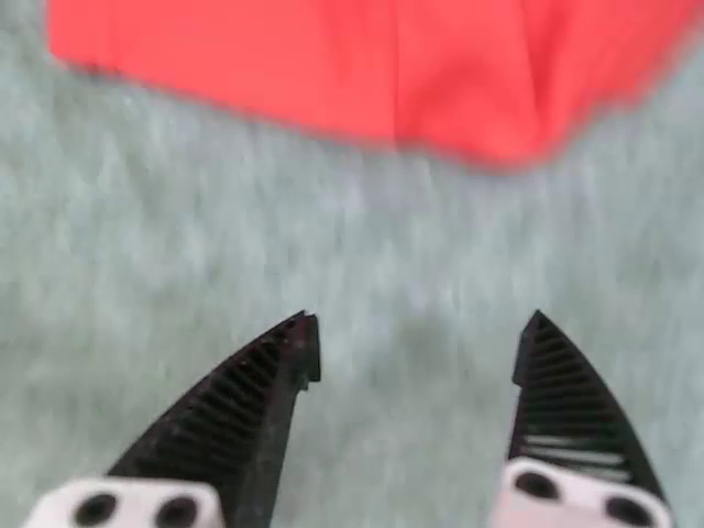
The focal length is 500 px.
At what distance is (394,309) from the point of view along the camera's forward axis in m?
0.187

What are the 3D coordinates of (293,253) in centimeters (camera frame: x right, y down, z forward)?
(-1.8, -0.1, 17.6)

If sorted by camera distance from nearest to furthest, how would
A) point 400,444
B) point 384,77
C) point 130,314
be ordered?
point 384,77 < point 130,314 < point 400,444

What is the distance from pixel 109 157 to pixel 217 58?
1.90 inches

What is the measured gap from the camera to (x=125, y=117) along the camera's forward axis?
0.508 ft

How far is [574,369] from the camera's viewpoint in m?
0.102

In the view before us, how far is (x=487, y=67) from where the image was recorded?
0.486 feet

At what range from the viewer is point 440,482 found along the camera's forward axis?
0.758 ft

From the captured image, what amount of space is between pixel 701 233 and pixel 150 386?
0.696 feet

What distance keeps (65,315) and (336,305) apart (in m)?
0.100

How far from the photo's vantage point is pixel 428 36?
0.474 feet

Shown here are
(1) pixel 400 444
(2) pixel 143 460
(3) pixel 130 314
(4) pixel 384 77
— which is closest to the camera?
(2) pixel 143 460

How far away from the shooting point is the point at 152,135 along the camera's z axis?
15.7 centimetres

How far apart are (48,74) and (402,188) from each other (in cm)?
11.3

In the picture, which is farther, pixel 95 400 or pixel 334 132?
pixel 95 400

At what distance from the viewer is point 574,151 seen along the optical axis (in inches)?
6.42

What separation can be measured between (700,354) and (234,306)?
0.184m

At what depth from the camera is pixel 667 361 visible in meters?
0.200

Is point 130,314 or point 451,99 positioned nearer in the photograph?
point 451,99

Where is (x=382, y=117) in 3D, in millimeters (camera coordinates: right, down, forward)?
(11, -43, 154)

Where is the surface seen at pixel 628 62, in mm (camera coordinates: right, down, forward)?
(83, -57, 147)

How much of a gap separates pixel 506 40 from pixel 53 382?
0.204 metres

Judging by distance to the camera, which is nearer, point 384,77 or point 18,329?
point 384,77
